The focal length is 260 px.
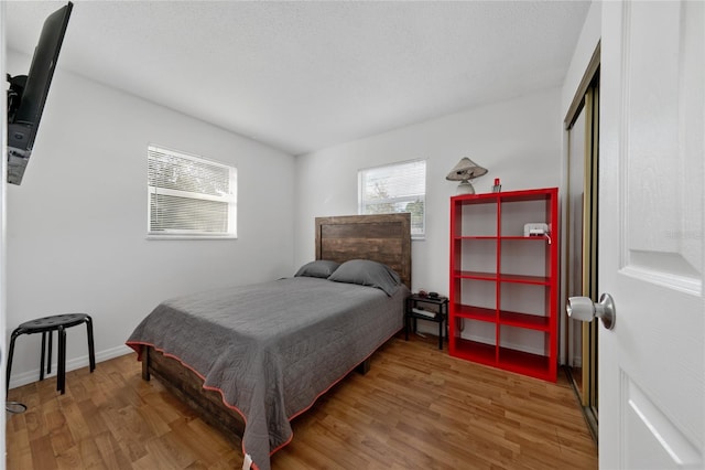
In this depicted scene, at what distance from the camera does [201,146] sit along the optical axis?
3.07 m

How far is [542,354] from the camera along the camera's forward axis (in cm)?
243

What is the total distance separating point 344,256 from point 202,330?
2.16 m

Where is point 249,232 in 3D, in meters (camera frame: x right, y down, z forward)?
(-1.44, -0.04, 3.62)

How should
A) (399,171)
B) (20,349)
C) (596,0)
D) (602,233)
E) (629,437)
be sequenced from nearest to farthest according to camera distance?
(629,437), (602,233), (596,0), (20,349), (399,171)

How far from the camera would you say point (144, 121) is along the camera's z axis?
2.62 m

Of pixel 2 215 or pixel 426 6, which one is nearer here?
pixel 2 215

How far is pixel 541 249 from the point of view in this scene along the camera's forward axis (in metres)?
2.41

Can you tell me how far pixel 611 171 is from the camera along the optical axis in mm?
555

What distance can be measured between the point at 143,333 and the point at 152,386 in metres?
0.40

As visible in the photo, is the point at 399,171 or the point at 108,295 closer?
the point at 108,295

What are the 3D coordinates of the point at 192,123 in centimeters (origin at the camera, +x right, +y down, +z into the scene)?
(-185, -129, 298)

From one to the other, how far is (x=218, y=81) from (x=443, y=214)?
2.58 meters

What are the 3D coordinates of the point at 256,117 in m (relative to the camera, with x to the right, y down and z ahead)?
(-1.11, -1.35, 2.97)

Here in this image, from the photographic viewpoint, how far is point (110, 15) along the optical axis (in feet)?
5.43

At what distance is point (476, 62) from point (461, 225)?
1501mm

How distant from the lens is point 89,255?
231 centimetres

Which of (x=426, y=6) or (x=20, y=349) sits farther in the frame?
(x=20, y=349)

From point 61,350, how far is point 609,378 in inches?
118

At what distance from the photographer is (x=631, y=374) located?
0.46m

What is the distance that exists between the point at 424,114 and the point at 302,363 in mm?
2760

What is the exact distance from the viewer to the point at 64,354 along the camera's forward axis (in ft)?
6.15

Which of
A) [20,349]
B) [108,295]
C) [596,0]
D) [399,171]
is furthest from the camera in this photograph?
[399,171]
